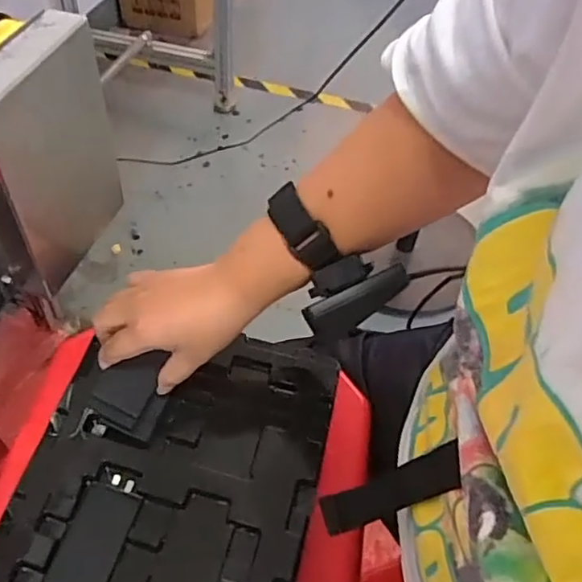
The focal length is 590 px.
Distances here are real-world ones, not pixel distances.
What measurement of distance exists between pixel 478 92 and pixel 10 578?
16.65 inches

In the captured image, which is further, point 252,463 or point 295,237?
point 252,463

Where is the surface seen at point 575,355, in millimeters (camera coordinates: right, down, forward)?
(89, 21, 204)

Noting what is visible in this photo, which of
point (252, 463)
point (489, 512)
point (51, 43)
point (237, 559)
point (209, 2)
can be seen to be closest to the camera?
point (489, 512)

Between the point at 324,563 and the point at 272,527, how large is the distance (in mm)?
50

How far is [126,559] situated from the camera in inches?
16.00

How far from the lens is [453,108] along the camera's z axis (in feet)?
1.03

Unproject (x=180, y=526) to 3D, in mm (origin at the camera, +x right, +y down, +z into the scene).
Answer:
(-84, 178, 426)

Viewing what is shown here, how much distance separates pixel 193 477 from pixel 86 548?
94 mm

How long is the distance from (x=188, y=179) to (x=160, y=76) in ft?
1.63

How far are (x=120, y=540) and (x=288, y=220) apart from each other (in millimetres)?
264

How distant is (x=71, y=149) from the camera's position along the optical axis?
1572 mm

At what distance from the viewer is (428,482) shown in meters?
0.33

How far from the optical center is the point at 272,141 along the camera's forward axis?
1616 millimetres

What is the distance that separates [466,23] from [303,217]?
0.483 feet

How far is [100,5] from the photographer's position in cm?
194.2

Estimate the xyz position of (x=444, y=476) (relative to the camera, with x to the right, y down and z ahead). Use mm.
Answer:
(78, 98, 322)

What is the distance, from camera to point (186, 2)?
190.5 cm

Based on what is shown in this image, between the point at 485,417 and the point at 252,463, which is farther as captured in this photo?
the point at 252,463

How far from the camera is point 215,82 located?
1737 mm

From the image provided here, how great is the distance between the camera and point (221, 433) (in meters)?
0.47

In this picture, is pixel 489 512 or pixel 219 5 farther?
pixel 219 5

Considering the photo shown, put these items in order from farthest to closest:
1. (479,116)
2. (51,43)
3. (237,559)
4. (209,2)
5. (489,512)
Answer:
(209,2)
(237,559)
(51,43)
(479,116)
(489,512)
